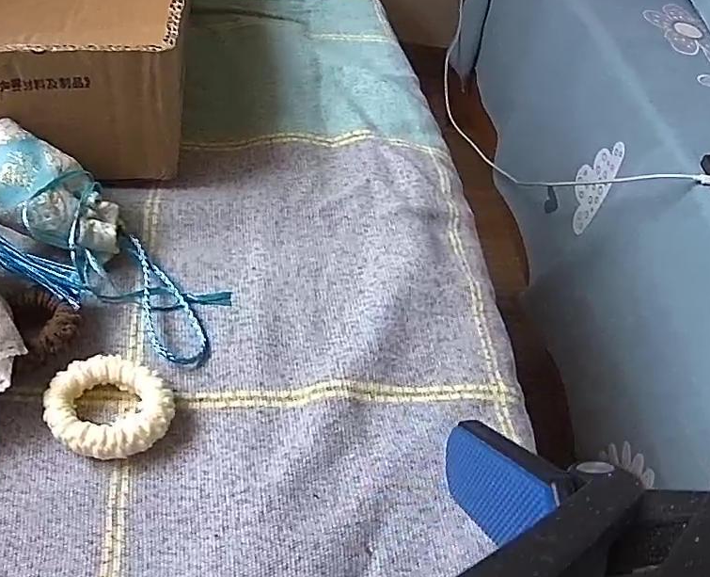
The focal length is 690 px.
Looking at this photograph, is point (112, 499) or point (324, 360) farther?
point (324, 360)

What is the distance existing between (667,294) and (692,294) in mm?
40

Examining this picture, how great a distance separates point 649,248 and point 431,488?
51.9 centimetres

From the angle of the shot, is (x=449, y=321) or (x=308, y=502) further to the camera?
(x=449, y=321)

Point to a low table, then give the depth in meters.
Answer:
(314, 217), 0.322 meters

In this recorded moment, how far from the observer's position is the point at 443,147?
0.39 m

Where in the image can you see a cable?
[605, 179]

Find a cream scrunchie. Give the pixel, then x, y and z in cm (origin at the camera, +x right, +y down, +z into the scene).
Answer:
[109, 410], at (-8.9, 4.6, 24.5)

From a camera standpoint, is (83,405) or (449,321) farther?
(449,321)

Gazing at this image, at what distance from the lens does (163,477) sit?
0.767 feet

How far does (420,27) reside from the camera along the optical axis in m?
1.40

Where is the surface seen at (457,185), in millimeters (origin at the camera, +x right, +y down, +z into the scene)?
(55, -54, 369)

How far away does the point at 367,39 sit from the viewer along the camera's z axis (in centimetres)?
45.3

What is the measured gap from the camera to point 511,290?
3.243 ft

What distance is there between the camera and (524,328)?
3.112ft

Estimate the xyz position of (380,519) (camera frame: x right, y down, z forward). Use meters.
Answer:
(0.011, 0.080, 0.235)

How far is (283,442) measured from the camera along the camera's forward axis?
24.9 cm

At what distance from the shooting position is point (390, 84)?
0.41 m

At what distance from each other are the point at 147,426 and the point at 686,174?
0.58 m

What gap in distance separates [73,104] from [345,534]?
0.21 m
